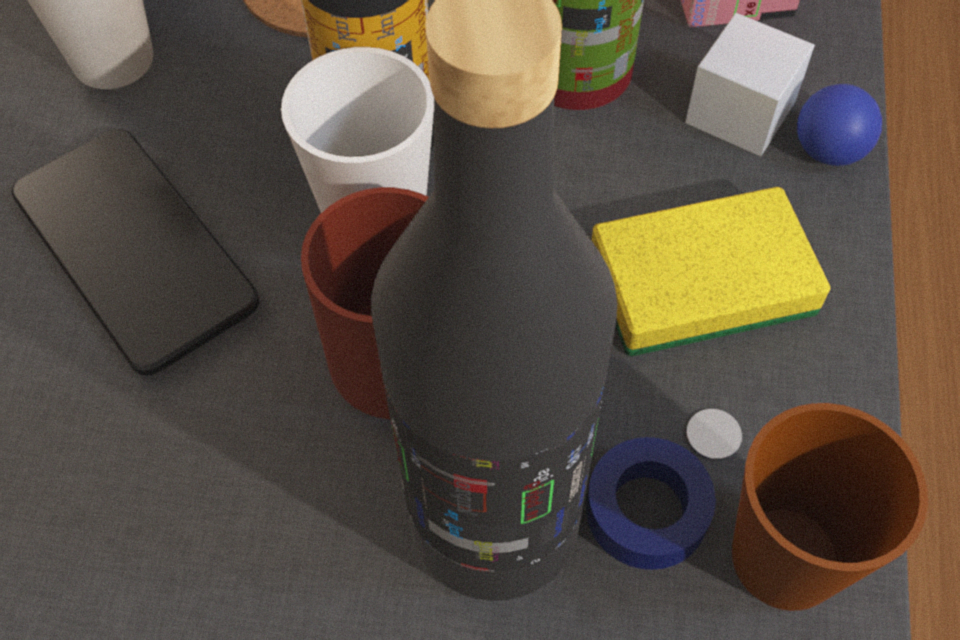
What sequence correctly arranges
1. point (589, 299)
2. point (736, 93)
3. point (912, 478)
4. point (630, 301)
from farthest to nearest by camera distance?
point (736, 93) > point (630, 301) > point (912, 478) > point (589, 299)

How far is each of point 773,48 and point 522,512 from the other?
317mm

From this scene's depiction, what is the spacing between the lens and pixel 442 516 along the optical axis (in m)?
0.412

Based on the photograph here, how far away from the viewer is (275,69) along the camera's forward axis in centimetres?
64.7

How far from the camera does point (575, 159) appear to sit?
0.610m

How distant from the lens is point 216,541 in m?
0.500

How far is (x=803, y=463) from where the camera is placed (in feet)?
1.537

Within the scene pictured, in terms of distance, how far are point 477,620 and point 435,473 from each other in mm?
128

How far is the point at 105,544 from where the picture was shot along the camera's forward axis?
1.640 feet

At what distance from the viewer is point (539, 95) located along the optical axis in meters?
0.250

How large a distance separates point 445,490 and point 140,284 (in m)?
0.248

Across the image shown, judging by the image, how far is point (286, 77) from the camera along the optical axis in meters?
0.643

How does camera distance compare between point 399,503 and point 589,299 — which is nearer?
point 589,299

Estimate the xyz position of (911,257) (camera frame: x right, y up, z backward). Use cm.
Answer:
(61.2, 8.9, -158.1)

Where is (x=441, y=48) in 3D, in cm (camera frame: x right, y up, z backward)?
(-0.8, 5.9, -24.2)

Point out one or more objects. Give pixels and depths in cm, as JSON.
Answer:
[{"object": "cup", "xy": [824, 504], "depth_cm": 48.5}]

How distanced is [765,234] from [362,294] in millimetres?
202
